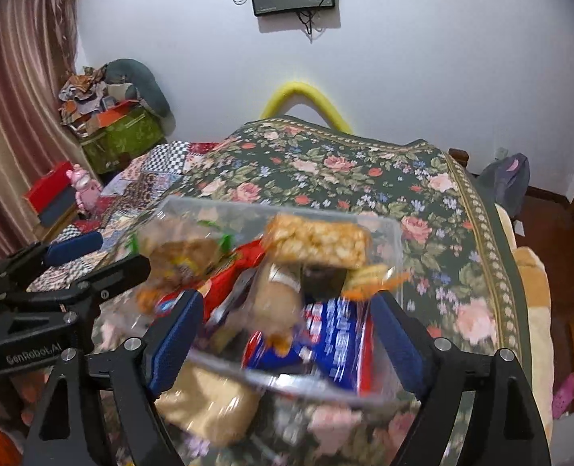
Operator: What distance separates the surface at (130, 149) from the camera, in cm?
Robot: 126.0 cm
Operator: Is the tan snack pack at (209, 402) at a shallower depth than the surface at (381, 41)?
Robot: Yes
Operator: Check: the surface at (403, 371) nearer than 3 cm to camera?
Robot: No
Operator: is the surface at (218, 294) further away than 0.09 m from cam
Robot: Yes
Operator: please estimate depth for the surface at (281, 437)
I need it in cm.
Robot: 15.2 cm
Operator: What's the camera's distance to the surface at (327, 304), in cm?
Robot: 19.1 cm
